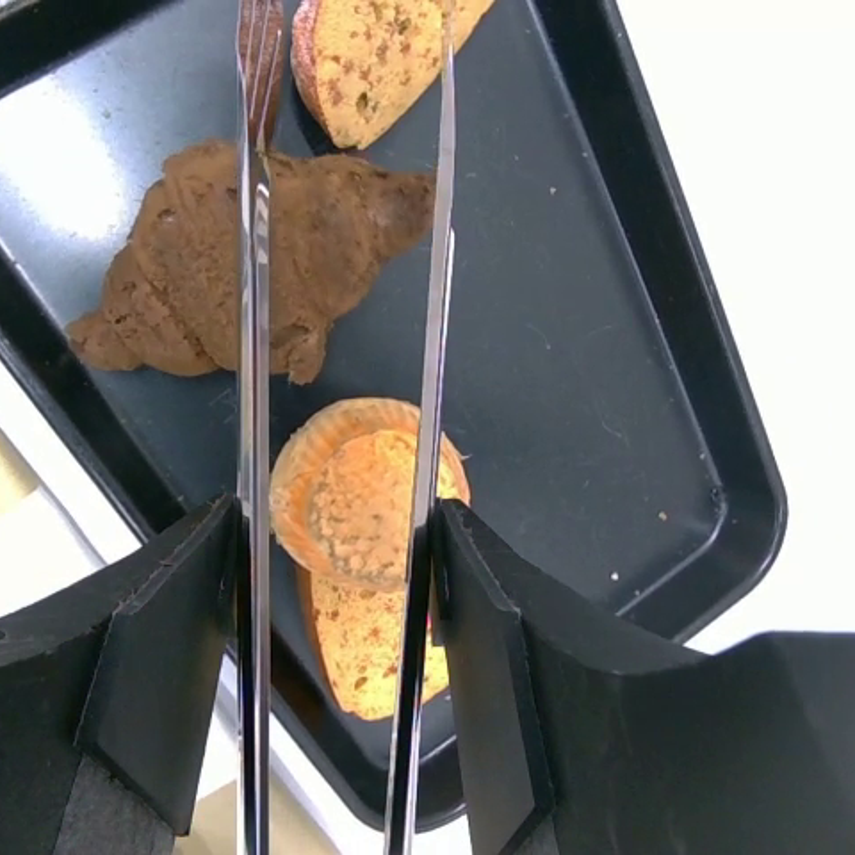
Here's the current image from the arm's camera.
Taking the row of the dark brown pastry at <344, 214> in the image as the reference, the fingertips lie below it.
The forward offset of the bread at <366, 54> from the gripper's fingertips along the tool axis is 137 millimetres.
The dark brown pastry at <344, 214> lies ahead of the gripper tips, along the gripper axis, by 86 millimetres.
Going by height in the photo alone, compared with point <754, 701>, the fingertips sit higher.
